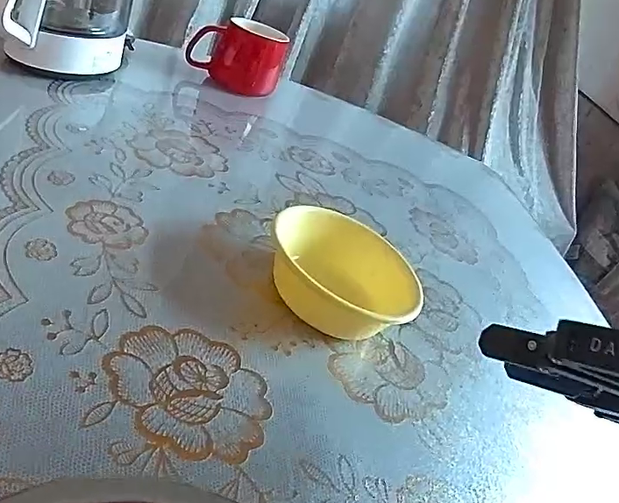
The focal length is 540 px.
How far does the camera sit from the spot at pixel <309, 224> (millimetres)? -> 404 millimetres
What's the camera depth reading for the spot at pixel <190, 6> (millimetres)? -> 1620 millimetres
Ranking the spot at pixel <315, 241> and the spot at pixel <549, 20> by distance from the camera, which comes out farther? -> the spot at pixel <549, 20>
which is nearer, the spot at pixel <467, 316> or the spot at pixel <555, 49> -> the spot at pixel <467, 316>
